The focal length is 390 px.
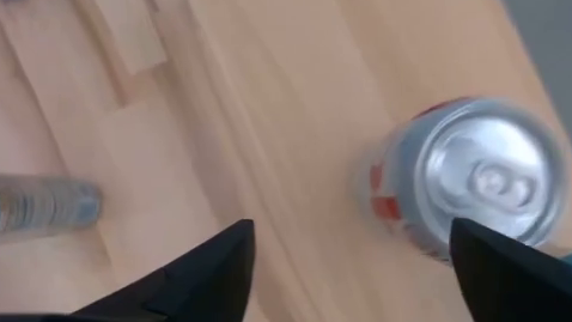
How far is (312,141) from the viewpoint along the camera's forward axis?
0.833 ft

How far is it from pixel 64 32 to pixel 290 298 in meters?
0.35

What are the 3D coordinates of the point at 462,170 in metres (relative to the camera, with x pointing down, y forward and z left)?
(0.003, 0.126, -0.059)

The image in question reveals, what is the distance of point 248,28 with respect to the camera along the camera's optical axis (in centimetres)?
26.1

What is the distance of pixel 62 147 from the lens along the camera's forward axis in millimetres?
409

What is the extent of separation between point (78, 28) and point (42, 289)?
0.26 metres

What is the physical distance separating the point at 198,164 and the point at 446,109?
0.31 meters

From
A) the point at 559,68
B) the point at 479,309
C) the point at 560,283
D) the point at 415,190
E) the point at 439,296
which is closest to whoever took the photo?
the point at 560,283

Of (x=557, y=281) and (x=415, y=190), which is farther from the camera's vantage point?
(x=415, y=190)

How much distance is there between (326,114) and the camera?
25.5 centimetres

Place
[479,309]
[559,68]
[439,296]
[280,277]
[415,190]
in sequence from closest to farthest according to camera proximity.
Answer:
[479,309] → [415,190] → [439,296] → [280,277] → [559,68]

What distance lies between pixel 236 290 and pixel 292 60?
19.5cm

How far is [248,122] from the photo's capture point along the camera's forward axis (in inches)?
10.10

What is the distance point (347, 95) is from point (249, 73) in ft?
0.22

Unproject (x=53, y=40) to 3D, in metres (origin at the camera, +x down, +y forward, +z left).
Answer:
(-0.123, 0.418, 0.235)

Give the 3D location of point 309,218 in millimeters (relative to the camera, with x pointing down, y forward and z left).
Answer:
(37, 250, -16)

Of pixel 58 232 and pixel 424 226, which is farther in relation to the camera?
pixel 58 232

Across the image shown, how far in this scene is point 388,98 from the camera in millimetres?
255

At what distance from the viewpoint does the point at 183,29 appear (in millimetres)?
415

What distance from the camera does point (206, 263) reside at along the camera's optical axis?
0.255ft

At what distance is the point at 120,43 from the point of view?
0.42 metres

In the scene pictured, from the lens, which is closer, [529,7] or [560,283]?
[560,283]
